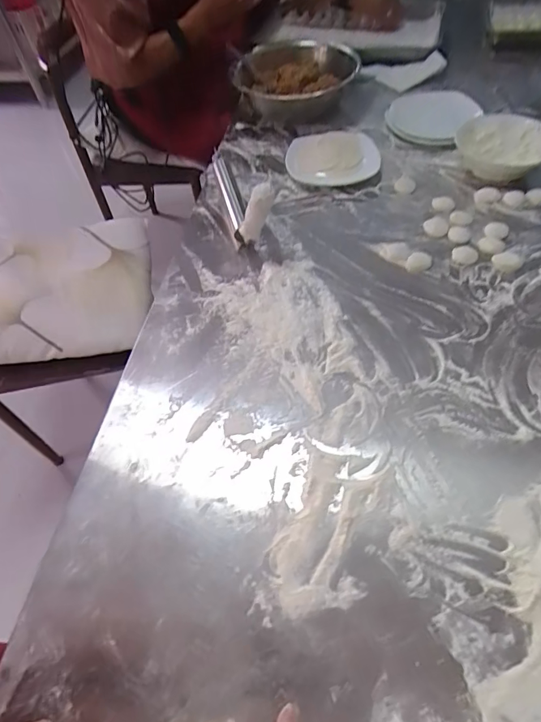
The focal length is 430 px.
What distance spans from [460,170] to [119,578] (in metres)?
0.89

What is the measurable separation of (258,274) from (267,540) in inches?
16.46

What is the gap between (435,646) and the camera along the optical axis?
41.3 cm

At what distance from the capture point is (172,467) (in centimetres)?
54.0

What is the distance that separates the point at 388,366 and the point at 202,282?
1.098 ft

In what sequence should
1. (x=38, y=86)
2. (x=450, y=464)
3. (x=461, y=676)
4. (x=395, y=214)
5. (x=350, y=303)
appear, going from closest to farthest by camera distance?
(x=461, y=676) → (x=450, y=464) → (x=350, y=303) → (x=395, y=214) → (x=38, y=86)

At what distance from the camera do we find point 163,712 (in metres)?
0.40

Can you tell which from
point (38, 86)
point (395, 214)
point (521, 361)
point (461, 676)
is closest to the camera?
point (461, 676)

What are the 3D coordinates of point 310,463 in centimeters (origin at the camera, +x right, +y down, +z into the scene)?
(4.8, 12.3, 52.4)

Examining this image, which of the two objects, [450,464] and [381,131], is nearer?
[450,464]

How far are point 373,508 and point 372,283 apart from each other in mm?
356

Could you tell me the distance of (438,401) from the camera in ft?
1.85

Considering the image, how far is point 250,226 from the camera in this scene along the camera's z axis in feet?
2.29

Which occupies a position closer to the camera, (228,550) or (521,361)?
(228,550)

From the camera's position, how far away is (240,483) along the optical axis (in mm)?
519

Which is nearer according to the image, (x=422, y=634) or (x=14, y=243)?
(x=422, y=634)

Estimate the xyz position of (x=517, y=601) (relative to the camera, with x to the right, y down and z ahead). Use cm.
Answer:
(24.4, 23.6, 42.8)

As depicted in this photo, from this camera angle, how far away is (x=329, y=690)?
400 mm

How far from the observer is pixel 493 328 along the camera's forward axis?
623 mm

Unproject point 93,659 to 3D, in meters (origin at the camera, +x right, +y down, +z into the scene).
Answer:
(-0.176, 0.296, 0.431)

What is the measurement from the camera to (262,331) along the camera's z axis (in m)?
0.65

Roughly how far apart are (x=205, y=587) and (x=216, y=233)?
593 millimetres

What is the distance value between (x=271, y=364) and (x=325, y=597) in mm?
300
